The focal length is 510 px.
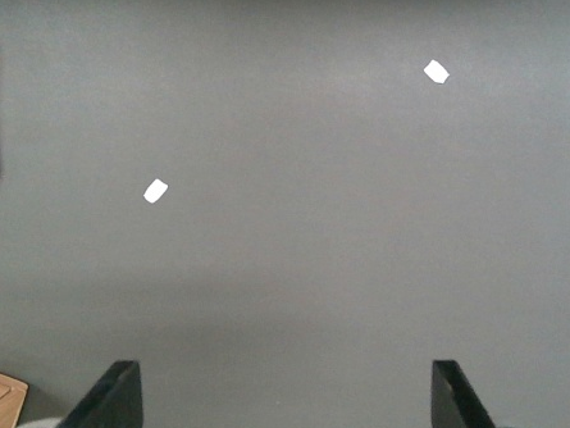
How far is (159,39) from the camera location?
0.57 meters

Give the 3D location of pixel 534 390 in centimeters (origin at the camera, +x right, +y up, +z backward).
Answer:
(31.2, -22.0, -62.9)

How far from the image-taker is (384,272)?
605mm

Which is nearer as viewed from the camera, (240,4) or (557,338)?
(240,4)

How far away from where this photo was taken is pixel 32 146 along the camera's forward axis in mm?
598

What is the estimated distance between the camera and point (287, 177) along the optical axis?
0.59m

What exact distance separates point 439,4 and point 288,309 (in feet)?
1.28

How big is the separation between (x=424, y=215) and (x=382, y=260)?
0.07m

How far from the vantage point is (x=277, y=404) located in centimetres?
64.3

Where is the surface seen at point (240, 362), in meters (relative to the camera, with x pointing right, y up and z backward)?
(-0.054, -0.181, -0.633)

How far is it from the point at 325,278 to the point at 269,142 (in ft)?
0.57

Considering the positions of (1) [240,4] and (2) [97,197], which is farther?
(2) [97,197]

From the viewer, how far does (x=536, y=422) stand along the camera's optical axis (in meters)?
0.65

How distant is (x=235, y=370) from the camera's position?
63.6 cm

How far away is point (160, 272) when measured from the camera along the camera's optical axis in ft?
2.02

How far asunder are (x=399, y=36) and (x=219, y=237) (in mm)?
308

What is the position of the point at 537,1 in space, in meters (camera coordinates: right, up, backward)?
(0.278, 0.234, -0.540)

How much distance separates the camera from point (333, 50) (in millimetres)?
561

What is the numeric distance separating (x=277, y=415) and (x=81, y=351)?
25.2 centimetres

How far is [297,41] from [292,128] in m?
0.10
